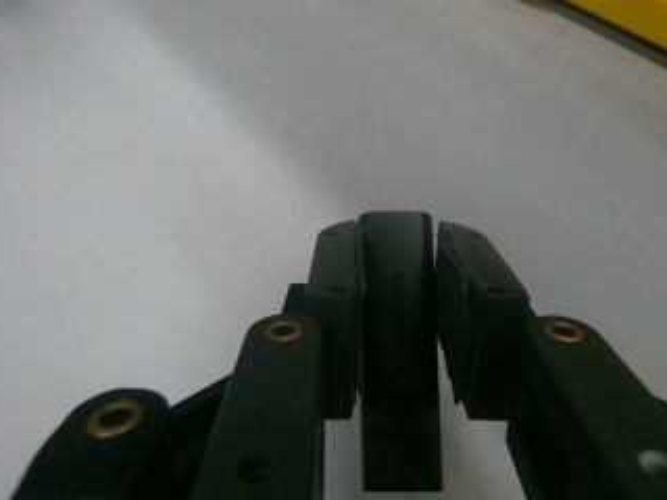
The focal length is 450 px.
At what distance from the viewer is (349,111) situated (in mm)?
171

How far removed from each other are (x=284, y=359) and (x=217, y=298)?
0.072 m

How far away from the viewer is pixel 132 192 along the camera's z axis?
6.07 inches

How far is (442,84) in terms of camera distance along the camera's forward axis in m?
0.178

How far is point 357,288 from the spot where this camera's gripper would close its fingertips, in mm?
31

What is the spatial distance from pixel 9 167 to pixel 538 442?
180 mm

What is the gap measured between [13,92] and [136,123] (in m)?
0.054

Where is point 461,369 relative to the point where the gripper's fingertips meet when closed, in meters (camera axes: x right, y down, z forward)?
(0.007, 0.015, -0.032)

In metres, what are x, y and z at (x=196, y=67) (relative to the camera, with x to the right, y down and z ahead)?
(-0.055, -0.074, 0.187)

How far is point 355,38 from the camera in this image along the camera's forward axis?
0.639 feet

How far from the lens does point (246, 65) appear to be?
0.187 m

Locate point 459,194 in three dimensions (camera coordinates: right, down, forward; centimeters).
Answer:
(4.2, -1.8, 14.9)

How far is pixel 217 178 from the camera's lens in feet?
0.513

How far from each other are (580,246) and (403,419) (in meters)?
0.086

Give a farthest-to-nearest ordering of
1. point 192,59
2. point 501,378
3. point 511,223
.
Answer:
point 192,59, point 511,223, point 501,378

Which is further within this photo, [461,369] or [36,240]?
[36,240]

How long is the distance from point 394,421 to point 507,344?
0.029 m

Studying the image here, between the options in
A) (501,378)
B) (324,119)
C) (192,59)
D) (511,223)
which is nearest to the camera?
(501,378)

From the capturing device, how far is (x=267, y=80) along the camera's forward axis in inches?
7.17

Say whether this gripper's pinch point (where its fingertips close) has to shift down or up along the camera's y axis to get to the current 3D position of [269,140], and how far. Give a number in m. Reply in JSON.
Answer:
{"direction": "up", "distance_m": 0.046}

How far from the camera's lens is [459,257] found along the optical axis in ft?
0.285

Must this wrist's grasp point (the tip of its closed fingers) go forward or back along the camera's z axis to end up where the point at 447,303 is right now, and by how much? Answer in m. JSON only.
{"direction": "back", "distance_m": 0.022}

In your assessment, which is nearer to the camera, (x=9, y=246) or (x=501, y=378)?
(x=501, y=378)

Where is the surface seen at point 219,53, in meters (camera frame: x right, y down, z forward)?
(-0.047, -0.082, 0.192)

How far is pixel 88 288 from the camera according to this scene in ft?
0.446

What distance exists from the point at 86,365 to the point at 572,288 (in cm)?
13.7

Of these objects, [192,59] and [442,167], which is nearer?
[442,167]
